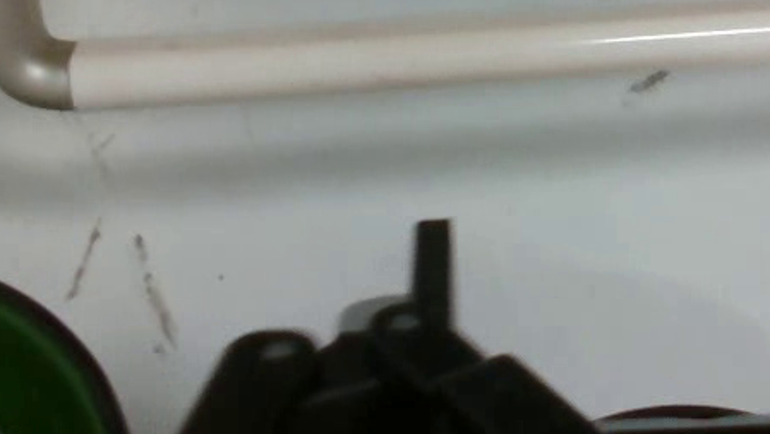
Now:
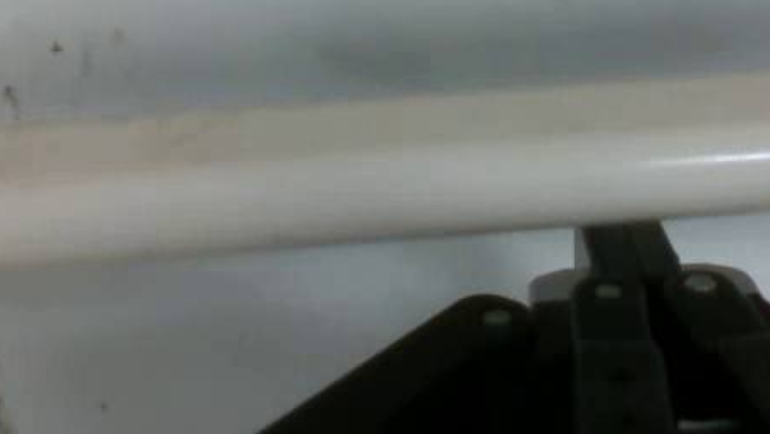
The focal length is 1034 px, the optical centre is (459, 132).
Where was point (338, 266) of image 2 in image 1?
[375, 191]
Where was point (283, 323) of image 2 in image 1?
[339, 226]
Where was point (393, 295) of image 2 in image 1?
[412, 208]
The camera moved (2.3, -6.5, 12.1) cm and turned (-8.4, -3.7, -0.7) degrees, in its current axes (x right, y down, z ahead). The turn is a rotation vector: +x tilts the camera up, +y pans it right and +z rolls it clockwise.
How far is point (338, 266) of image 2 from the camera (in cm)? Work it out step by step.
Match in image 1: (375, 191)
Lens distortion: small
With the camera's turn undone = (375, 191) rotated by (8.4, 3.7, 0.7) degrees = (442, 38)
Disparity in y = 38 − 266 = -228 px
Pixels from centre = 38 − 132 = -94 px
Depth = (focal length × move down − pixels from centre × move ahead) ÷ disparity = (1034 × (-6.5) − (-94) × 12.1) ÷ (-228) = (-6721 − (-1137.4)) ÷ (-228) = -5583.6 ÷ (-228) = 24.5 cm
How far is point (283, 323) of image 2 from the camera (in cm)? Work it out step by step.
Match in image 1: (339, 226)
Lens distortion: small
With the camera's turn undone = (339, 226) rotated by (8.4, 3.7, 0.7) degrees = (406, 73)
Disparity in y = 73 − 323 = -250 px
Pixels from centre = 73 − 132 = -59 px
Depth = (focal length × move down − pixels from centre × move ahead) ÷ disparity = (1034 × (-6.5) − (-59) × 12.1) ÷ (-250) = (-6721 − (-713.9)) ÷ (-250) = -6007.1 ÷ (-250) = 24.0 cm
